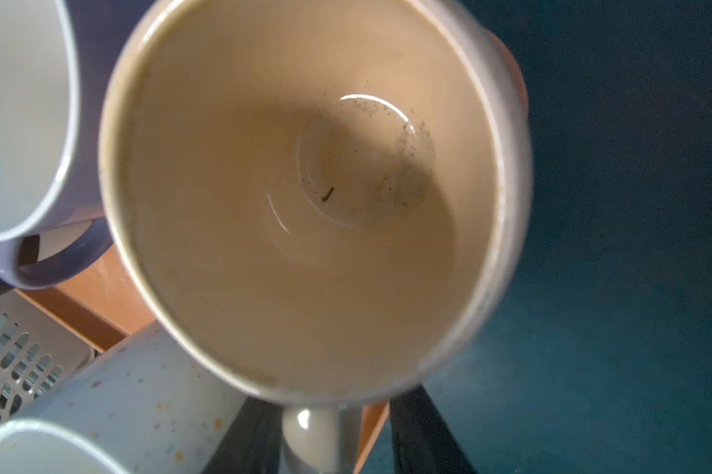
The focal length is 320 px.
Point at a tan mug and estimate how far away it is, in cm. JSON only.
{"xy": [316, 170], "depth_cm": 13.4}
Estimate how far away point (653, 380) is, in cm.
13.1
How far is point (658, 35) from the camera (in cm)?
11.6
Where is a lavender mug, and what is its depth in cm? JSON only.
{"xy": [2, 13], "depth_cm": 11.2}
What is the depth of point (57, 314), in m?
0.207
